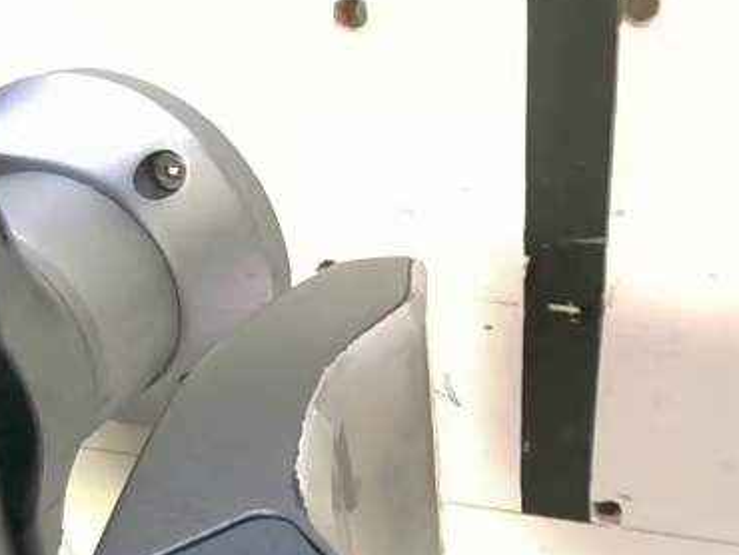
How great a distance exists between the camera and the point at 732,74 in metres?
0.163

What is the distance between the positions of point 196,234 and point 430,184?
2.39 inches

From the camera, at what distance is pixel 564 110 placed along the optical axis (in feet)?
0.581

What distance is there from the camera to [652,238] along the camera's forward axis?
7.16 inches

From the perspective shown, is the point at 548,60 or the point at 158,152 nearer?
the point at 548,60

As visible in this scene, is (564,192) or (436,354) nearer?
(564,192)

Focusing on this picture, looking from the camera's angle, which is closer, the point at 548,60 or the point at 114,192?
the point at 548,60

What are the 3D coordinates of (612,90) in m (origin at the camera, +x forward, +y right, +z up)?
(0.172, 0.054, 0.041)

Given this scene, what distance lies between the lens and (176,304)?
0.207m

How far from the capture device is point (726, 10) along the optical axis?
16.0cm

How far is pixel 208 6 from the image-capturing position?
19.4 cm

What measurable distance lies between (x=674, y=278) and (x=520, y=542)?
97 mm

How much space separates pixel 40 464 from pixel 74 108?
92 millimetres

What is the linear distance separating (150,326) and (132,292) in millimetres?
11

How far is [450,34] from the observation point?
0.587ft

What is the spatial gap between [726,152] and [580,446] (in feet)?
0.286

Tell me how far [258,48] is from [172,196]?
4.2cm

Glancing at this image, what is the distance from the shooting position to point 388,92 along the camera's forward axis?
18.9 cm

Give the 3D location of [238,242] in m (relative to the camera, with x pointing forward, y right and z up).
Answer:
(0.206, -0.034, 0.009)

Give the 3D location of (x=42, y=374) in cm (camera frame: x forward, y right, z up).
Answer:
(15.8, -6.5, -2.0)

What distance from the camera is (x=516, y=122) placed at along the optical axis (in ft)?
0.596
